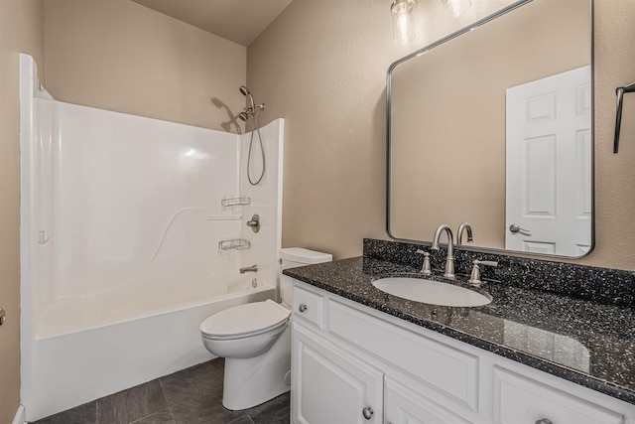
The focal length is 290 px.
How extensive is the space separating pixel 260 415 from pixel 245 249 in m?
1.46

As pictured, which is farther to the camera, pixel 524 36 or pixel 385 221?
pixel 385 221

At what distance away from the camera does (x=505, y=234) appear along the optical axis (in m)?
1.13

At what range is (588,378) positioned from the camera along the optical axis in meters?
0.51

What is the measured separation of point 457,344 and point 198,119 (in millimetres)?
2759

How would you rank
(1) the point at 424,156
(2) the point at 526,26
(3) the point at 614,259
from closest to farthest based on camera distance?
(3) the point at 614,259
(2) the point at 526,26
(1) the point at 424,156

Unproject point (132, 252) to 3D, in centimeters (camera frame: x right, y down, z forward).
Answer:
(-149, 33, 235)

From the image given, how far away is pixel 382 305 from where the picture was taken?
88 cm

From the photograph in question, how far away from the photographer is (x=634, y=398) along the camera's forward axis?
460 mm

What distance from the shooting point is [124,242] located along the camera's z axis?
232 cm

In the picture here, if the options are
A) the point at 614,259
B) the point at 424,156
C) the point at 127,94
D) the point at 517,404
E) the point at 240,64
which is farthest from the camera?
the point at 240,64

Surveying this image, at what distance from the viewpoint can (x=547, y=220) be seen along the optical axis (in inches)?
40.5

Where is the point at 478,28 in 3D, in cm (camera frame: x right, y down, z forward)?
(67, -76, 120)

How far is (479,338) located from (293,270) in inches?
31.7

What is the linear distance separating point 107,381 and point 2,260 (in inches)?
35.9

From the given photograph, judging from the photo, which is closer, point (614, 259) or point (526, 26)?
point (614, 259)

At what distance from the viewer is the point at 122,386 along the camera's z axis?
1742mm

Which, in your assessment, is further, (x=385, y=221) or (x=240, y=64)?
(x=240, y=64)

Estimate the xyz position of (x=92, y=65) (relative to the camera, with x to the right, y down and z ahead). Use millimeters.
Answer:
(-1716, -1121, 2225)

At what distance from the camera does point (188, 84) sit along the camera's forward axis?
2672mm

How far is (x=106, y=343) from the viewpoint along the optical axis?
1.69 metres

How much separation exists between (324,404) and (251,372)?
2.21 ft

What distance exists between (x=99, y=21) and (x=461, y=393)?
3.18 metres
